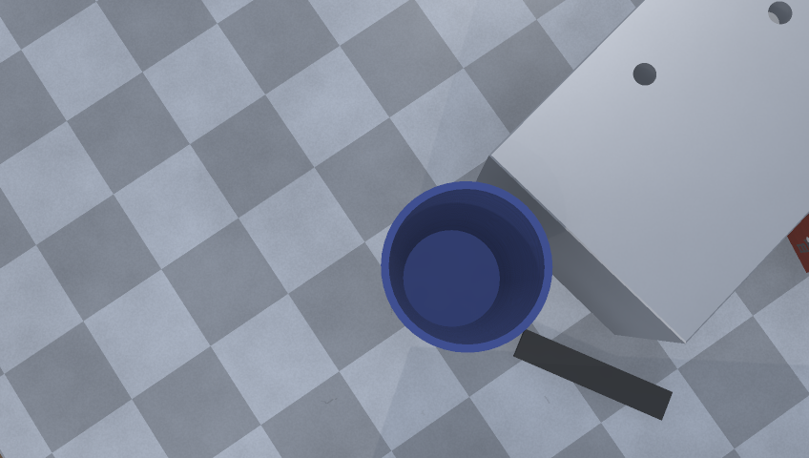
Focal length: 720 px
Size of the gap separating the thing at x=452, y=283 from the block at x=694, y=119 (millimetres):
6 mm
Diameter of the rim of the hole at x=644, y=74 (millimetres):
7 mm
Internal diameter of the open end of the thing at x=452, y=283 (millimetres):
45 mm
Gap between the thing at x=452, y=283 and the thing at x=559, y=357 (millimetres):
14 mm
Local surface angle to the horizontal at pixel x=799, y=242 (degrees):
90 deg
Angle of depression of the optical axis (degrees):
84 deg
